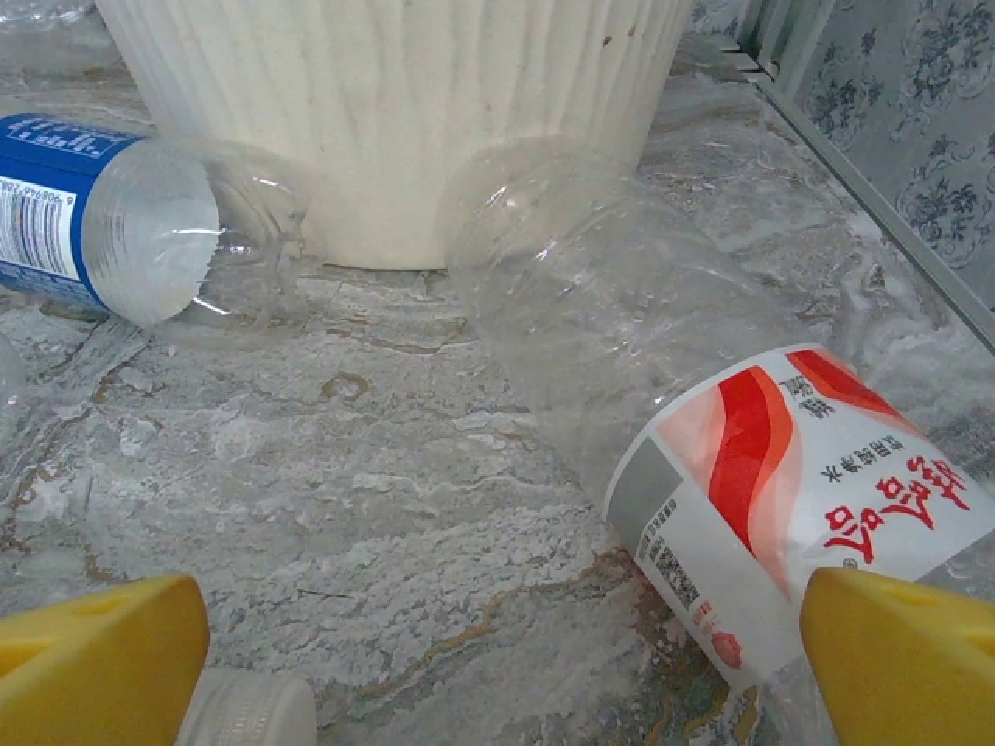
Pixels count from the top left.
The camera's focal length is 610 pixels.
The bottle at (174, 237) sits fifteen centimetres from the gripper's fingertips.
